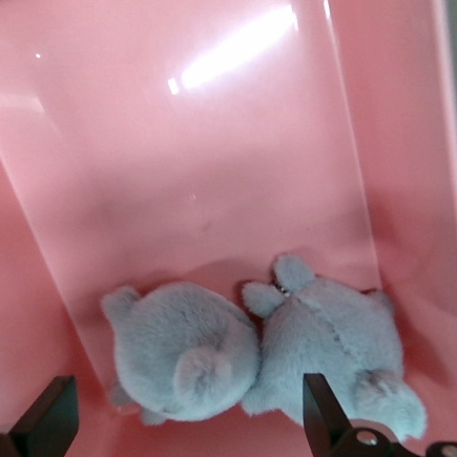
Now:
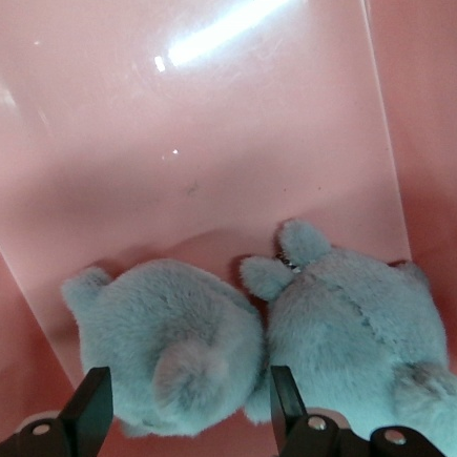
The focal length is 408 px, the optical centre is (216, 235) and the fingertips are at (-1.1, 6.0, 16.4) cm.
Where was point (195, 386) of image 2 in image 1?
[207, 379]
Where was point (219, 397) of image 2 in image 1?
[223, 390]
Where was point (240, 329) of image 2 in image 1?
[240, 339]
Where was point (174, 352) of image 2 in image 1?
[191, 354]
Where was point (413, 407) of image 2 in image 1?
[367, 401]
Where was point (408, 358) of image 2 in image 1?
[367, 366]
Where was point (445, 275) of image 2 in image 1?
[404, 303]
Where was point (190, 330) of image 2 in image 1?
[203, 338]
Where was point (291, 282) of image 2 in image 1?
[282, 303]
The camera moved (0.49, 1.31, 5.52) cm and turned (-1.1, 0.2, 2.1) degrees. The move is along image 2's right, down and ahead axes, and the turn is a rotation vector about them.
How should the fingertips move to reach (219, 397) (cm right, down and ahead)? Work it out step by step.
Same point in image 1: (223, 390)
Lens distortion: small
With the camera's turn undone = (223, 390) rotated by (1.1, -0.2, -2.1) degrees = (227, 381)
Disparity in y = 381 − 397 = -16 px
Pixels from centre = 381 − 235 = 146 px
Depth = (focal length × move down − pixels from centre × move ahead) / disparity = (408 × 1.31 − 146 × 5.52) / (-16) = (534.48 − 805.92) / (-16) = -271.44 / (-16) = 17.0 cm
Right of the camera = (x − centre x) × depth / focal length = (219 − 216) × 17.0 / 408 = 0.1 cm
Down from the camera = (y − centre y) × depth / focal length = (397 − 235) × 17.0 / 408 = 6.8 cm
From the fingertips = (right, down, depth) − fingertips = (0.1, 6.8, 17.0) − (-1.1, 6.0, 16.4) = (1.2, 0.8, 0.6) cm
Between the fingers? maybe
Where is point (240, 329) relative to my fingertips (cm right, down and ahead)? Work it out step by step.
Same point in image 1: (240, 339)
Lens distortion: small
With the camera's turn undone = (240, 339) rotated by (1.1, -0.2, -2.1) degrees = (242, 330)
Disparity in x = 242 − 240 = 2 px, too small to triangulate
Depth by eye ≈ 18.8 cm
Right of the camera = (x − centre x) × depth / focal length = (240 − 216) × 18.8 / 408 = 1.1 cm
Down from the camera = (y − centre y) × depth / focal length = (329 − 235) × 18.8 / 408 = 4.3 cm
From the fingertips = (right, down, depth) − fingertips = (1.1, 4.3, 18.8) − (-1.1, 6.0, 16.4) = (2.2, -1.7, 2.4) cm
Between the fingers? no
